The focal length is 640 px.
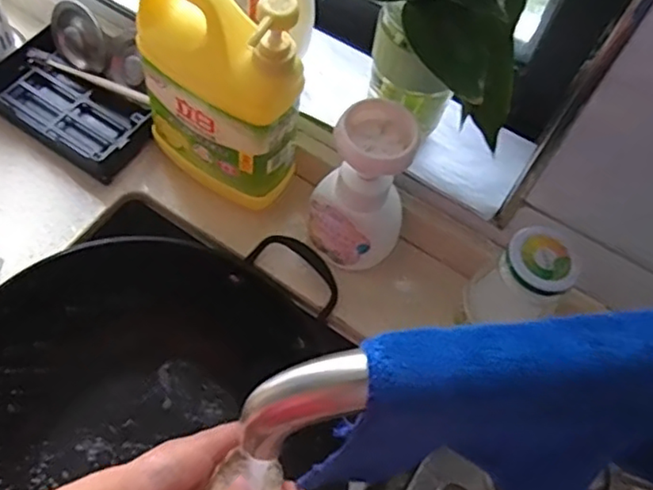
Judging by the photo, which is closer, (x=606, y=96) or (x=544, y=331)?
(x=544, y=331)

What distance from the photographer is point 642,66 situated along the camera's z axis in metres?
0.400

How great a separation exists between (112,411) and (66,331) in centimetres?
8.8

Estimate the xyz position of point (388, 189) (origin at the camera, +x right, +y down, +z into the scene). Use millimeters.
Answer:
(51, -47, 542)

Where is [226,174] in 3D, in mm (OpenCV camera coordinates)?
(-92, -65, 578)

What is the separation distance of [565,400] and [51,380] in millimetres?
493

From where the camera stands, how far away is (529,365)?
9.74 inches

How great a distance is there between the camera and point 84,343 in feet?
2.015

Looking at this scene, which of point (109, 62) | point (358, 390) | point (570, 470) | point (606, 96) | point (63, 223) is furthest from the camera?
point (109, 62)

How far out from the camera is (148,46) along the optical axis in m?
0.518

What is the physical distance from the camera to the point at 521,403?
10.25 inches

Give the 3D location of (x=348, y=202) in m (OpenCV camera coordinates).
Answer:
(0.018, -0.037, 0.548)

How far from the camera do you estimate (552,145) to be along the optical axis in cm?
47.5

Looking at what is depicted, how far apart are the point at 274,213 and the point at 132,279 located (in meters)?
0.159

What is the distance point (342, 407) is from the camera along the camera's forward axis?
0.831 ft

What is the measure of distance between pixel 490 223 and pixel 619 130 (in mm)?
157

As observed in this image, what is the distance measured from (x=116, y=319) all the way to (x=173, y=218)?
115 mm

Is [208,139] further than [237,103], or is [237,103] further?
[208,139]

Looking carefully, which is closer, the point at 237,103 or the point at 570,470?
the point at 570,470

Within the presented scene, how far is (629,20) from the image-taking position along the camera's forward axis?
38.2 centimetres

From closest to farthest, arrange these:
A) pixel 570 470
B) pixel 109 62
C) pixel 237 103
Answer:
pixel 570 470 → pixel 237 103 → pixel 109 62

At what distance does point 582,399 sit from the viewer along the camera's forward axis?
0.261 m

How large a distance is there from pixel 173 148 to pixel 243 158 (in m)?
0.106
